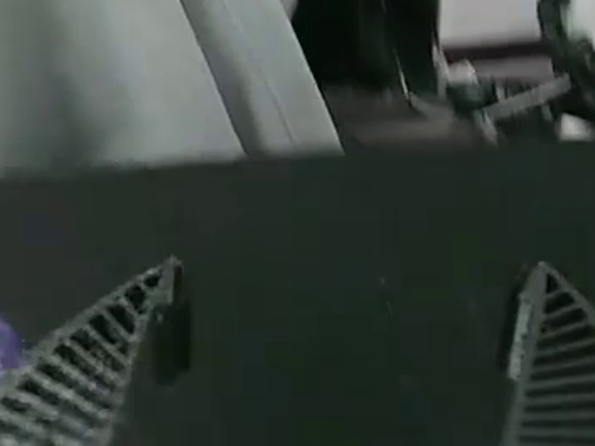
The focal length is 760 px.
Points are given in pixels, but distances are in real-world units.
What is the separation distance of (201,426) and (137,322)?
0.23 m

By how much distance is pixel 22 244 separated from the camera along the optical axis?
44.0cm

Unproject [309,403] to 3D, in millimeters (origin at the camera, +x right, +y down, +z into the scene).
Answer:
(5, 76, 336)

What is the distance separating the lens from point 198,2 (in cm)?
52.6

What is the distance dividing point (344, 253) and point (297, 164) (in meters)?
0.08

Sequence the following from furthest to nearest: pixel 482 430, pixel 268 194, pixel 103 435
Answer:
pixel 268 194, pixel 482 430, pixel 103 435

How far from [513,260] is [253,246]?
130 millimetres

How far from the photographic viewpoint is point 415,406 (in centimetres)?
32.6

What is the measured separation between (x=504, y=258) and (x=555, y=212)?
3.9 cm

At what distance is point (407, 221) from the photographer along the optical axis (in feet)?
1.32

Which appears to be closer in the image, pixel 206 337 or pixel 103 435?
pixel 103 435

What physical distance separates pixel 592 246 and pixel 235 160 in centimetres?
20.4

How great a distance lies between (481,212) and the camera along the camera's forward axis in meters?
0.40

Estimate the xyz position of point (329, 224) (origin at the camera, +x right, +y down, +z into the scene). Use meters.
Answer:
(0.017, 0.001, 0.410)

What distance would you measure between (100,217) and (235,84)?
0.550ft

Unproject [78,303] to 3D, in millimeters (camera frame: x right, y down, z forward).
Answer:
(-114, 42, 400)

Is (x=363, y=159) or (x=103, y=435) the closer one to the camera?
(x=103, y=435)

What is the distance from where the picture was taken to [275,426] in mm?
330

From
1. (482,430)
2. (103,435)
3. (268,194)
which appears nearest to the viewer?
(103,435)

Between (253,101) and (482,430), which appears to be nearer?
(482,430)

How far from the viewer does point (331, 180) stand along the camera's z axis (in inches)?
17.07

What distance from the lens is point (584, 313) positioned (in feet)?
0.37

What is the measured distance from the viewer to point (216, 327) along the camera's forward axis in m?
0.37
